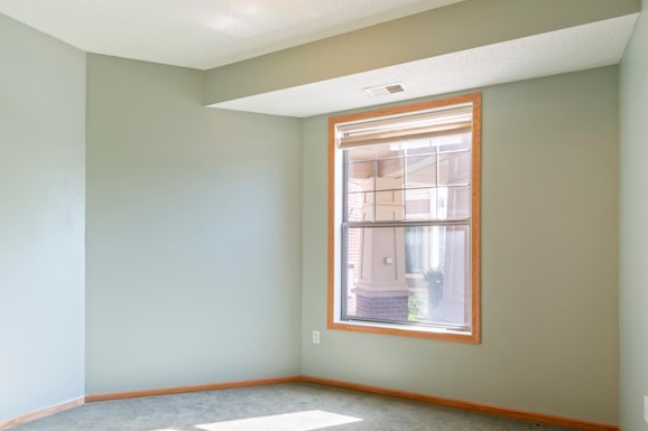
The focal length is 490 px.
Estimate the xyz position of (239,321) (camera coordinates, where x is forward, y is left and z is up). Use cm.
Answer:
(408, 70, -89)

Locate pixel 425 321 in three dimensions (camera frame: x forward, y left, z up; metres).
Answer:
(3.80, -0.80, -0.84)

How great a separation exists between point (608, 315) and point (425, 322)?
1.29m

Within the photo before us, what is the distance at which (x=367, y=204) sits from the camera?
4150mm

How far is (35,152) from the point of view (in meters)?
3.32

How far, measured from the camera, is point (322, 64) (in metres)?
3.40

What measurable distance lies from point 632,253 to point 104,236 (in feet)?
11.5

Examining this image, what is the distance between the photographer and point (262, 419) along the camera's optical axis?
10.7ft

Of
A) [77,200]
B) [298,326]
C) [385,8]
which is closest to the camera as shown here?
[385,8]

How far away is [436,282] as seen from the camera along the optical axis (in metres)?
3.78

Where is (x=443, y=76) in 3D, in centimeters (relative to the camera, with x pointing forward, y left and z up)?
(327, -80, 93)

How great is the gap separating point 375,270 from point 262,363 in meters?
1.23

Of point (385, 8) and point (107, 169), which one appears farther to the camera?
point (107, 169)

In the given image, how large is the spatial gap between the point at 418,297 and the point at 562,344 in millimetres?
1107

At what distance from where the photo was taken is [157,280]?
3848mm

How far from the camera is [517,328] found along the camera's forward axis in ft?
10.7

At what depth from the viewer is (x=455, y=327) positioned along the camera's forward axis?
3606mm

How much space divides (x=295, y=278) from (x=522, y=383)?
78.8 inches

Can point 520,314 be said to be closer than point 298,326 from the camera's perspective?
Yes

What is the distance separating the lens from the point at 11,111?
317 centimetres

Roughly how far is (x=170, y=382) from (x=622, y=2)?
3.85 meters

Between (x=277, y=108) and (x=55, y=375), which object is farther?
(x=277, y=108)

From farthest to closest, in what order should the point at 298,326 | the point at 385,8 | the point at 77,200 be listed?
the point at 298,326 → the point at 77,200 → the point at 385,8
